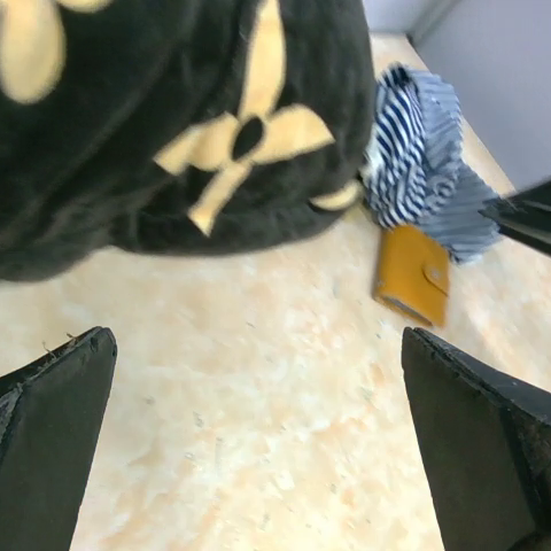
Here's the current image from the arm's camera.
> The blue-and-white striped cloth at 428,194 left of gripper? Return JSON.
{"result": false}
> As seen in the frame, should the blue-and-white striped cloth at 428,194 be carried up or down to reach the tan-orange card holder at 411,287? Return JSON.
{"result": "down"}
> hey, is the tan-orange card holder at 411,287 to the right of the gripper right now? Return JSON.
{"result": true}
